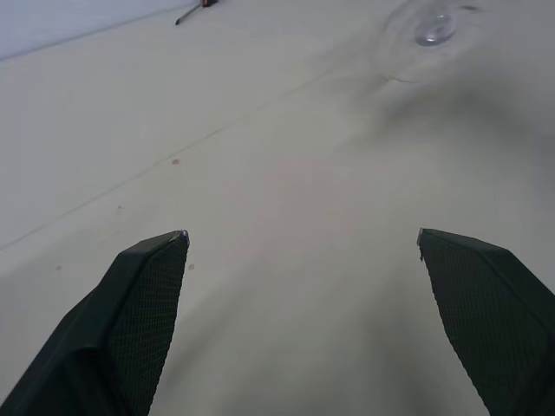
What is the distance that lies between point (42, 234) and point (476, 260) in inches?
9.39

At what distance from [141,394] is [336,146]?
0.712 feet

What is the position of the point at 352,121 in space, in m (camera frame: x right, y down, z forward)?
(0.061, -0.071, 0.277)

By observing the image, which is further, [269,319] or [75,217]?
[75,217]

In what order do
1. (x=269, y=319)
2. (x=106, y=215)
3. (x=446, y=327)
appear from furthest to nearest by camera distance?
1. (x=106, y=215)
2. (x=269, y=319)
3. (x=446, y=327)

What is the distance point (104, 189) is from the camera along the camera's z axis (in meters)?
0.24

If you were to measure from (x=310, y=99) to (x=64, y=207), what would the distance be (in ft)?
0.71

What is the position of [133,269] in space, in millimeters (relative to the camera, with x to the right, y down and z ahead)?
(-30, 13, 70)

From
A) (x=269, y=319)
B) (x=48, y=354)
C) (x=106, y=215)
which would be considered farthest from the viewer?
(x=106, y=215)

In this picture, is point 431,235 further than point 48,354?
Yes

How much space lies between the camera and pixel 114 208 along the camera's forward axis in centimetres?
22.7

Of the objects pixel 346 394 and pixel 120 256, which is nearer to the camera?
pixel 120 256

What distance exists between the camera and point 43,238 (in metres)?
0.21

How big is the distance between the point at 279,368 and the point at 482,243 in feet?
0.28

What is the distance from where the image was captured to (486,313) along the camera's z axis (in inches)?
2.79

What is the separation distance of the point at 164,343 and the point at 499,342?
7.2 centimetres

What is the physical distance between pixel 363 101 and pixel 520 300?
0.26 m

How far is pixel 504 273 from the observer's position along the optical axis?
0.07 meters

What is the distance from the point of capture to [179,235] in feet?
0.32

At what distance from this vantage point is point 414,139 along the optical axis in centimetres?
25.3

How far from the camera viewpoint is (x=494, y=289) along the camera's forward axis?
0.07 meters

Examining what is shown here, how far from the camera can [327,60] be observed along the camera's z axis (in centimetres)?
36.3

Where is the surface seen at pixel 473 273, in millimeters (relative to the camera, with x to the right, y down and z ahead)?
(44, 14, 76)
